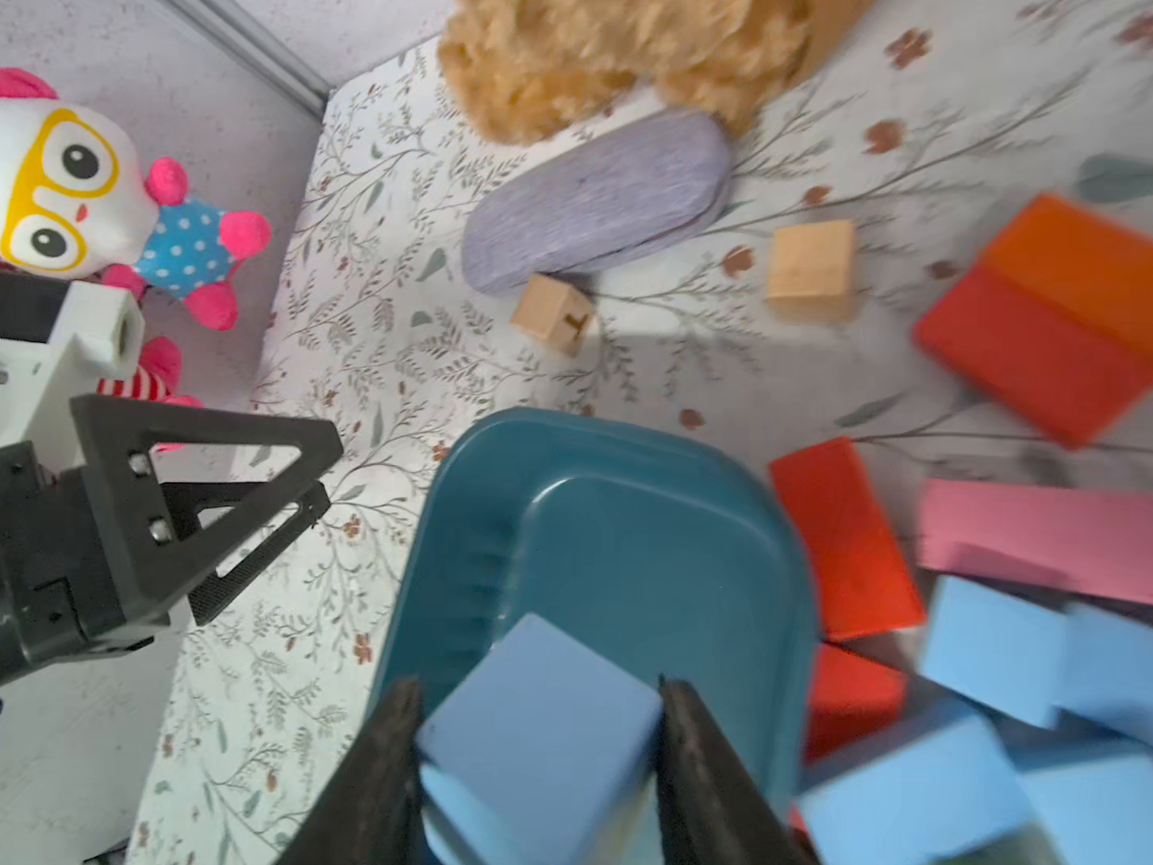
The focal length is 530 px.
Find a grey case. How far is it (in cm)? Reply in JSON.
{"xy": [628, 194], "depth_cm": 25.6}
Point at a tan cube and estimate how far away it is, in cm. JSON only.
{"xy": [812, 293], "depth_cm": 20.6}
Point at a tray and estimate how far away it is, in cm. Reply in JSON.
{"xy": [601, 524], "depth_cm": 26.6}
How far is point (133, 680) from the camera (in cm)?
50.4
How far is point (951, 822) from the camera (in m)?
0.161
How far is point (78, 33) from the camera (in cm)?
44.9
